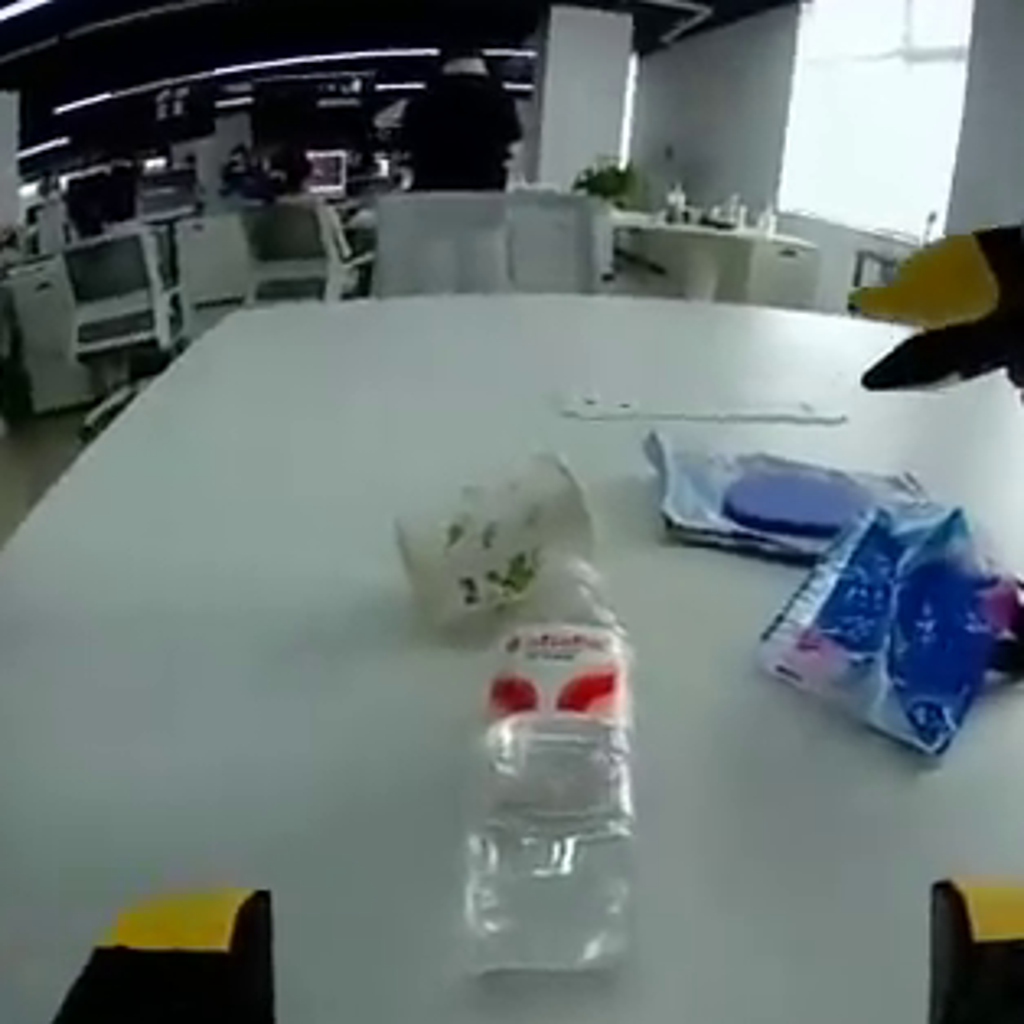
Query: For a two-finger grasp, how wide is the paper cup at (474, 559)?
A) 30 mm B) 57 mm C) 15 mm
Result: B) 57 mm
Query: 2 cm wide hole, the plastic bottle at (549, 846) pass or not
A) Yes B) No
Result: B) No
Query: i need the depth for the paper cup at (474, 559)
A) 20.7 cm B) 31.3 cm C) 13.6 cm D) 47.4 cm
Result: B) 31.3 cm
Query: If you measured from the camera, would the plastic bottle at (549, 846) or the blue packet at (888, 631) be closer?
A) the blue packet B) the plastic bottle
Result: B) the plastic bottle
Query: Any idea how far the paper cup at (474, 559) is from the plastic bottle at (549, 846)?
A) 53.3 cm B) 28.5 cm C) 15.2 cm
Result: C) 15.2 cm
